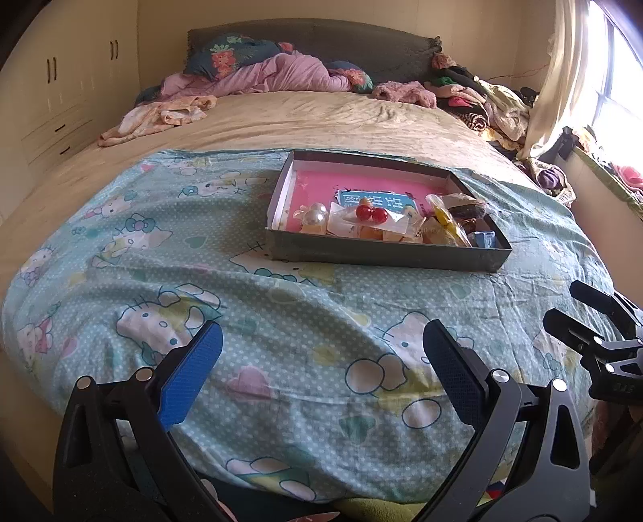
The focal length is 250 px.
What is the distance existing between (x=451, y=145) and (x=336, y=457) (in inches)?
34.54

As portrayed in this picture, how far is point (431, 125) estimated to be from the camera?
0.878m

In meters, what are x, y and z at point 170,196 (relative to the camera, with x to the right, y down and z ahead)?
(-0.237, -0.095, 0.332)

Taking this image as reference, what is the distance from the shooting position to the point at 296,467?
132mm

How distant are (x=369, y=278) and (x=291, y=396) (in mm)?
137

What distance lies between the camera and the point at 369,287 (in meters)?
0.239

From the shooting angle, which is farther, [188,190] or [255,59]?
[255,59]

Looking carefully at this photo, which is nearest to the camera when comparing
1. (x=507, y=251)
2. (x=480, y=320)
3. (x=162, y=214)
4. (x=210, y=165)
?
(x=480, y=320)

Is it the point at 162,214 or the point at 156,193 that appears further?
the point at 156,193

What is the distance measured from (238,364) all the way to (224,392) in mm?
27

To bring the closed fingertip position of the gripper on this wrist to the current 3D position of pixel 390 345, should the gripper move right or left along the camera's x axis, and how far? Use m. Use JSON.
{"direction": "right", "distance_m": 0.059}

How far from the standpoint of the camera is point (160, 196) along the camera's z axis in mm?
326

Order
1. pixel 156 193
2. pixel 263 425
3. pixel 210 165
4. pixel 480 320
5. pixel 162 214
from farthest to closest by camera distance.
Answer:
pixel 210 165
pixel 156 193
pixel 162 214
pixel 480 320
pixel 263 425

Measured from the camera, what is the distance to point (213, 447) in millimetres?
133

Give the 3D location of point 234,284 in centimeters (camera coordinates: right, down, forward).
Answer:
(-7.9, 2.5, 21.4)

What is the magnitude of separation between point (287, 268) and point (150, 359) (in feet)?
0.542

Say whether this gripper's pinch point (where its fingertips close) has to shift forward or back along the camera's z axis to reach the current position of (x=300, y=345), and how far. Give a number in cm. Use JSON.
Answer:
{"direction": "forward", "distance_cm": 6.4}

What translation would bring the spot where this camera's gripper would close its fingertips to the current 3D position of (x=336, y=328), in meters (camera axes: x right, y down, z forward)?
(0.014, 0.026, 0.070)

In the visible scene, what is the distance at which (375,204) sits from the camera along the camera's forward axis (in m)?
0.346

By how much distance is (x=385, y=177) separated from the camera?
41.6 centimetres

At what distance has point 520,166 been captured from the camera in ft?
3.901

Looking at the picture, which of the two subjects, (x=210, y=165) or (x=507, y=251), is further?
(x=210, y=165)

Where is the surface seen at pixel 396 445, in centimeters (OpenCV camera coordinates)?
(5.9, 14.7, 14.4)

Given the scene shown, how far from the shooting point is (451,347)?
0.085 m

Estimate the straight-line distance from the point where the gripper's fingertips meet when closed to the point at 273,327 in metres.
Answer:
0.088

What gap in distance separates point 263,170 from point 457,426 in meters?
0.444

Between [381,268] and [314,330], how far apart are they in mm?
102
